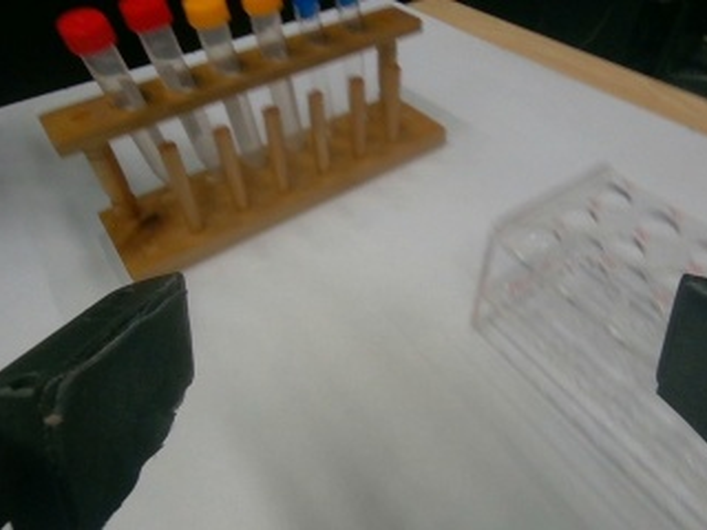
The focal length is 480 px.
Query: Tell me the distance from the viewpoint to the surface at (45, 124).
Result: Somewhere near 25.1cm.
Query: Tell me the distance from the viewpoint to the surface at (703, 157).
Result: Somewhere near 34.2cm.
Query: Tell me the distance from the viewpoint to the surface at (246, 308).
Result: Somewhere near 27.2cm.
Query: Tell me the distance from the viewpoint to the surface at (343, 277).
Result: Somewhere near 28.4cm.
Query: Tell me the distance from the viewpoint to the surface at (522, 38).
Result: Somewhere near 54.1cm.
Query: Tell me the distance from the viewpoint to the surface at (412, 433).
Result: Somewhere near 21.7cm.
